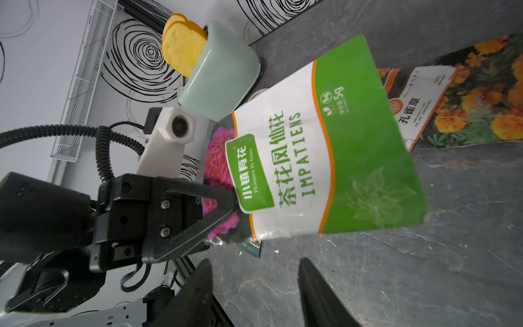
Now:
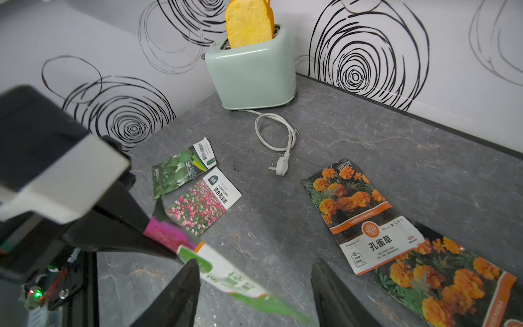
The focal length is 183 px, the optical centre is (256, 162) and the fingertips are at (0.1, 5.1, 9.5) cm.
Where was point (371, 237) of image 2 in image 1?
[397, 113]
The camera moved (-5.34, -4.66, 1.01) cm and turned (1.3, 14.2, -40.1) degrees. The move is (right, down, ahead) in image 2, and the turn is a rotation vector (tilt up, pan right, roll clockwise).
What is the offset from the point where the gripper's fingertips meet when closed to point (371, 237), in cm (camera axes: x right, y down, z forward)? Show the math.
Same point in image 1: (397, 113)
Lens distortion: small, but non-square pixels can throw off triangulation
Estimated depth ≈ 28.2 cm
Right of the camera ≈ 17.8 cm
Down from the camera ≈ 10.8 cm
From the fingertips = (right, down, depth) − fingertips = (17.8, 10.8, 28.2) − (0.1, 5.1, 9.5) = (17.7, 5.7, 18.7) cm
Is that point where the fingertips would close? no
